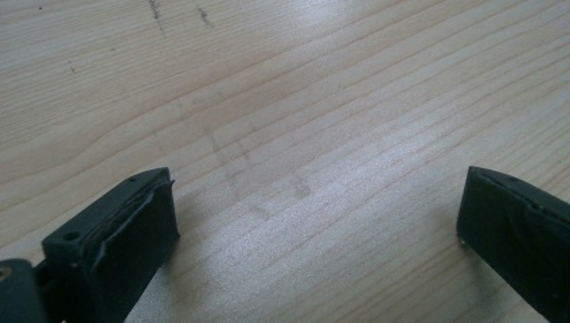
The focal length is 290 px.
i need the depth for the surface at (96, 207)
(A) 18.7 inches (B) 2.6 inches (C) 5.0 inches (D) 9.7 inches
B
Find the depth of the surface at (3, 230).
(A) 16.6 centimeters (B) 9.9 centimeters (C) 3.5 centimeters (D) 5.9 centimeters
B
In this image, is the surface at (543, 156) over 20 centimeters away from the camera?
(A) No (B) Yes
A
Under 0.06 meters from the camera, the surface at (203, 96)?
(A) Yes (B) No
B
